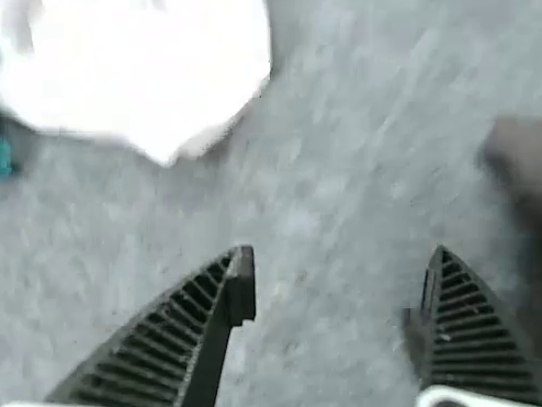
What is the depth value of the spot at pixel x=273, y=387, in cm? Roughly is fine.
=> 20
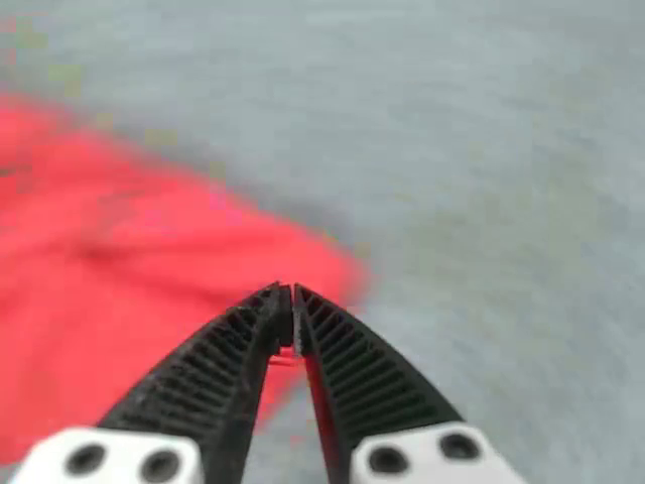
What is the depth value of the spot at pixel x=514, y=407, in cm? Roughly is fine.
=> 23
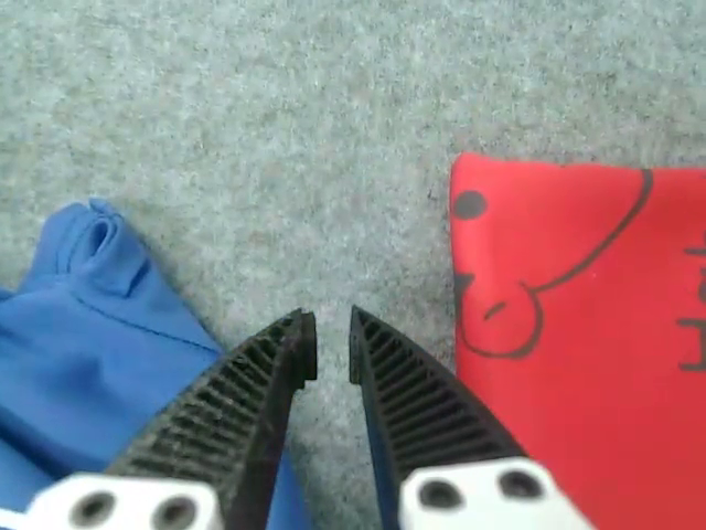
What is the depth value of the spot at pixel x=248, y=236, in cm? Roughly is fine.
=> 17
